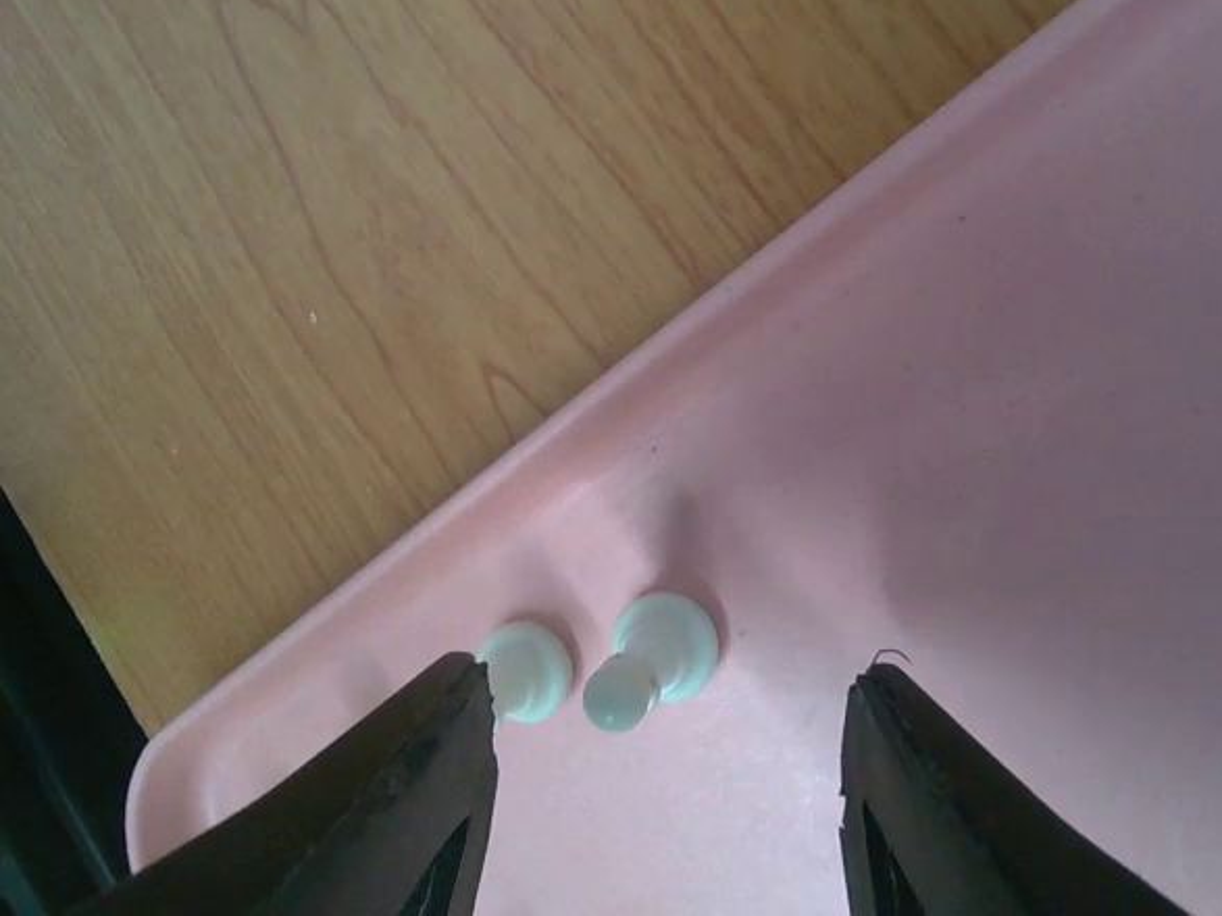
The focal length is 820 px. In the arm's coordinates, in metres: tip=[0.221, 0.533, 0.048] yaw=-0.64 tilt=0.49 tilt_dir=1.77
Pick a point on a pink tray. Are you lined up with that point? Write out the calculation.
Pink tray: at (996, 425)
Where the gripper would land: (739, 629)
Gap right in the picture ≈ 0.033 m
Gap up in the picture ≈ 0.032 m
Picture right, in the arm's axes = (cos(yaw), sin(yaw)) = (cos(-0.64), sin(-0.64)) = (0.802, -0.597)
Picture up, in the arm's axes = (-sin(yaw), cos(yaw)) = (0.597, 0.802)
Move = gap right × picture right + gap up × picture up = 0.033 × (0.802, -0.597) + 0.032 × (0.597, 0.802) = (0.046, 0.006) m
Target = tip + move = (0.221, 0.533) + (0.046, 0.006) = (0.267, 0.539) m
Distance to move = √(0.046² + 0.006²) = 0.046 m
Lined up (within 0.02 m)? 0.046 ≥ 0.02, so no
